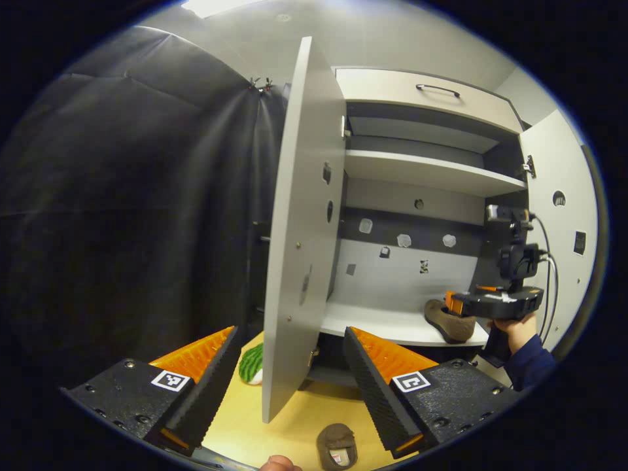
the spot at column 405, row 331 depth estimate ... 46.8 centimetres.
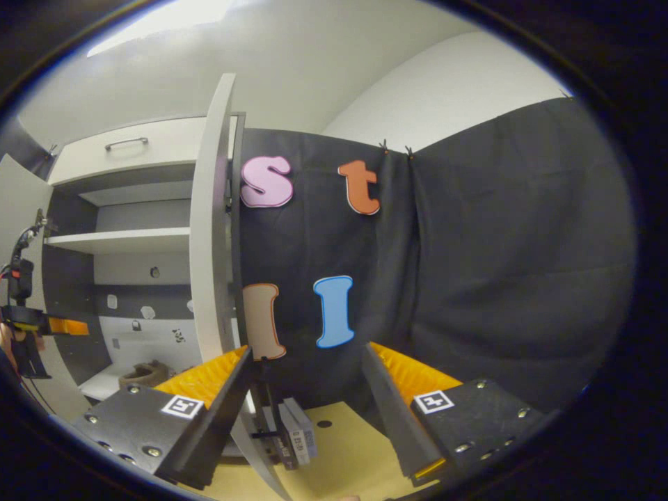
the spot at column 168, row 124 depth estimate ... 33.1 centimetres.
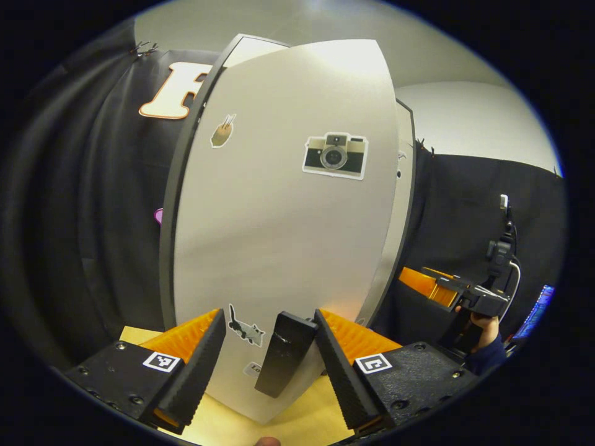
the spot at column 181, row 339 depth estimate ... 7.8 centimetres.
